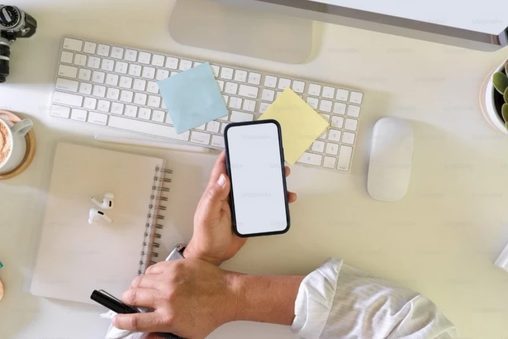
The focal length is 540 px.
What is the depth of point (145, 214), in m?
0.733
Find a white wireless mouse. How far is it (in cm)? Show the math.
Location: (390, 159)
Edge pixels: (385, 200), (395, 117)
Span in pixels = √((395 - 385)² + (200 - 117)²) = 84 px
Physical span ≈ 11.1 cm
Depth = focal length × physical span / span in pixels = 540 × 11.1 / 84 = 71.4 cm
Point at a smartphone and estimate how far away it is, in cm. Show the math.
Location: (257, 178)
Edge pixels: (251, 122), (262, 235)
Span in pixels = √((262 - 251)² + (235 - 122)²) = 114 px
Physical span ≈ 14.9 cm
Depth = focal length × physical span / span in pixels = 540 × 14.9 / 114 = 70.6 cm
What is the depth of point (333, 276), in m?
0.695
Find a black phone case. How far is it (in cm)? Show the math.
Location: (232, 179)
Edge pixels: (252, 121), (260, 235)
Span in pixels = √((260 - 252)² + (235 - 121)²) = 114 px
Physical span ≈ 15.0 cm
Depth = focal length × physical span / span in pixels = 540 × 15.0 / 114 = 71.1 cm
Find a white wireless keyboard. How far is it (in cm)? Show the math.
Location: (145, 112)
Edge pixels: (57, 78), (358, 125)
Span in pixels = √((358 - 57)² + (125 - 78)²) = 305 px
Physical span ≈ 41.3 cm
Depth = focal length × physical span / span in pixels = 540 × 41.3 / 305 = 73.1 cm
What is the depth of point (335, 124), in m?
0.737
